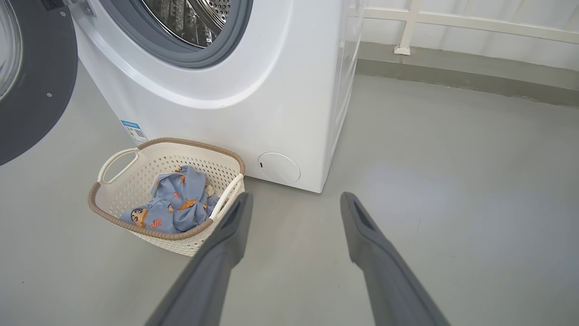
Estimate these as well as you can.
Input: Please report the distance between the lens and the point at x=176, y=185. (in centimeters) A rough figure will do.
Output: About 50 cm.
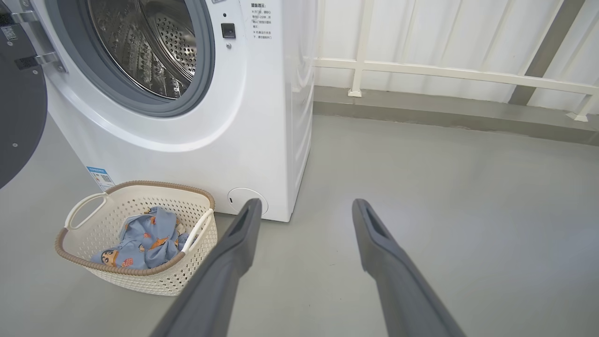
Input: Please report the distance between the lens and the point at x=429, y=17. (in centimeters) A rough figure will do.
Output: About 95 cm.
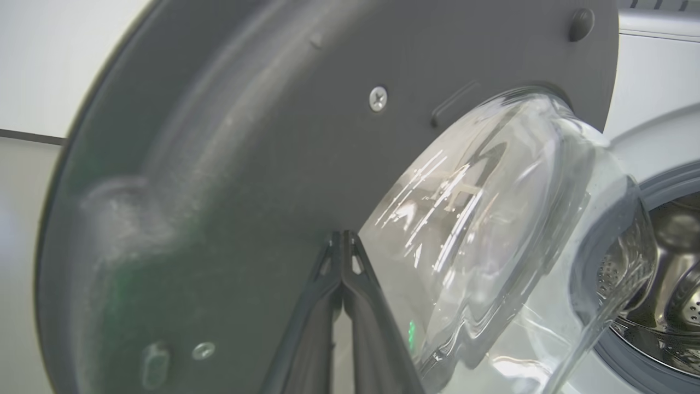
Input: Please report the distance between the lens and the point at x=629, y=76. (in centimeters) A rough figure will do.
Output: About 27 cm.
